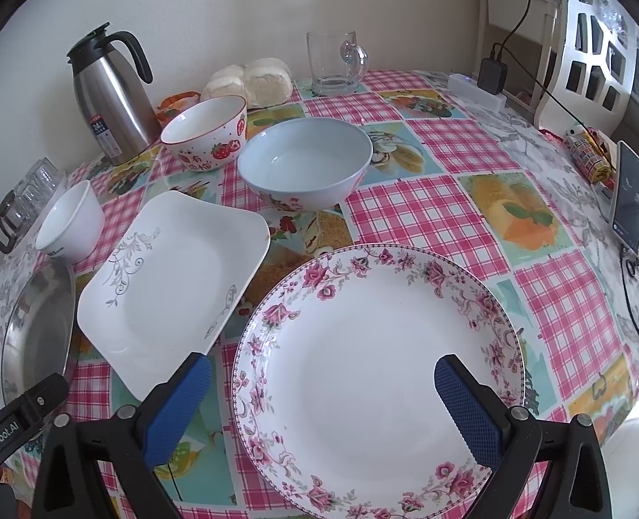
From this vantage point, how far off is the surface at x=251, y=157, in cm? Digits only. -> 22.7
Which is farther out, the surface at x=366, y=341 or the surface at x=271, y=274? -> surface at x=271, y=274
Depth ordering question: the surface at x=195, y=151 in front of the surface at x=450, y=376 relative to the camera? Yes or no? -> No.
The surface at x=538, y=220 vs the surface at x=320, y=482, which is nearer the lens? -> surface at x=320, y=482
In three-dimensional space, how far apart are the surface at x=538, y=220 and the surface at x=320, y=482, in cm? Digits only. -> 31.0
What is the Euclidean distance between the surface at x=195, y=151 and the surface at x=366, y=341, in cm? Digits only. -> 26.0
